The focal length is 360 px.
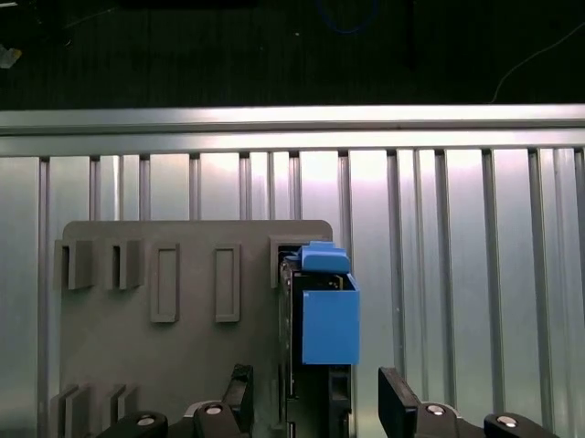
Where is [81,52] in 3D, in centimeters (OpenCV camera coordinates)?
(-64.2, -52.1, 108.7)

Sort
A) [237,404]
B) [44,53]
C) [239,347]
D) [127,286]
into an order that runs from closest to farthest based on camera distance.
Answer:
[237,404], [127,286], [239,347], [44,53]

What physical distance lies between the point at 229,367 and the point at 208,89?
99.0 centimetres

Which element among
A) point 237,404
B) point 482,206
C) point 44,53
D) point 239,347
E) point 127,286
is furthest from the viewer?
point 44,53

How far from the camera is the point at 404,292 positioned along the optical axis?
28.8cm

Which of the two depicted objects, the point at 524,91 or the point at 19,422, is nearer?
the point at 19,422

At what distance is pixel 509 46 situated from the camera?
1148 millimetres

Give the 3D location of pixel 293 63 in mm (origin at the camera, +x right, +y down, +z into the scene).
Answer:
(3, -493, 1107)

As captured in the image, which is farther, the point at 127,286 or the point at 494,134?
the point at 494,134

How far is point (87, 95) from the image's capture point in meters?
1.085

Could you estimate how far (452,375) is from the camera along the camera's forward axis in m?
0.288

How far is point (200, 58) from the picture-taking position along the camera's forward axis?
3.599ft

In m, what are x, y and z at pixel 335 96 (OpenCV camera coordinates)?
(0.129, -0.391, 1.106)

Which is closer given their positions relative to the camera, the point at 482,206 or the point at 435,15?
the point at 482,206

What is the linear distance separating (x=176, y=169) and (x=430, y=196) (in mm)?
204

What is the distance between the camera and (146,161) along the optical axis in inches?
11.32

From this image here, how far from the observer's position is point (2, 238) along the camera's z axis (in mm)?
277

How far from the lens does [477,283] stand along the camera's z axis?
29.2cm

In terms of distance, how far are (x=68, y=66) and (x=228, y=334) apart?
1.173 meters

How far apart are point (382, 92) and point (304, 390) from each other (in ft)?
3.680

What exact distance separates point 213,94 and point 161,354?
3.172 ft

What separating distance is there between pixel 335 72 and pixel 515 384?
101.7 cm

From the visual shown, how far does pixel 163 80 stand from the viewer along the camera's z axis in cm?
109.0
